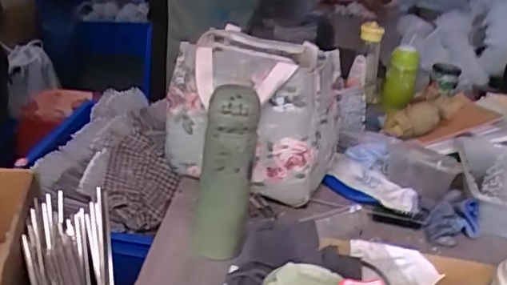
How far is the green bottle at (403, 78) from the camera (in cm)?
126.0
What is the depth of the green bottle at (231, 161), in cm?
67.0
